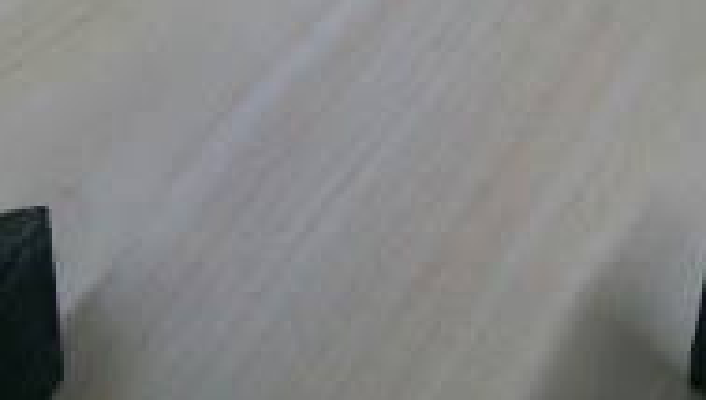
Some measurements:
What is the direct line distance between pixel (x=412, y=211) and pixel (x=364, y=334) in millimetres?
19

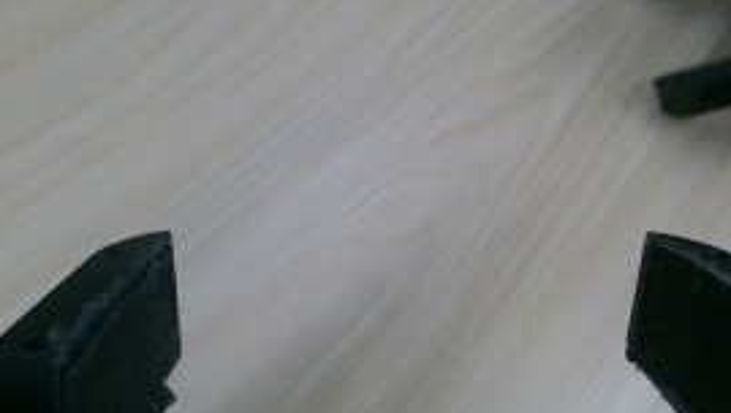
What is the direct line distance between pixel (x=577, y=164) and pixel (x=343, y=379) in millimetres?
137

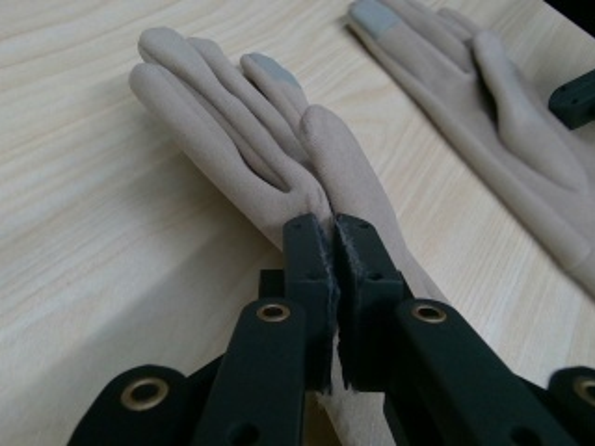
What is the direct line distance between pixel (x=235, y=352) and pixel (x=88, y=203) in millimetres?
105

